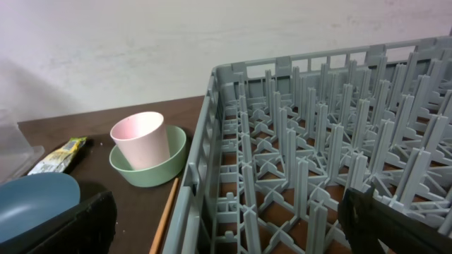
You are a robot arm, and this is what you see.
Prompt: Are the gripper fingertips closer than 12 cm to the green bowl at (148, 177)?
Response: No.

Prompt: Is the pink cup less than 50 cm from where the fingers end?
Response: Yes.

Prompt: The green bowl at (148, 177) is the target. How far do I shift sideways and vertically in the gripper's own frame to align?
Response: 10.5 cm left / 12.5 cm down.

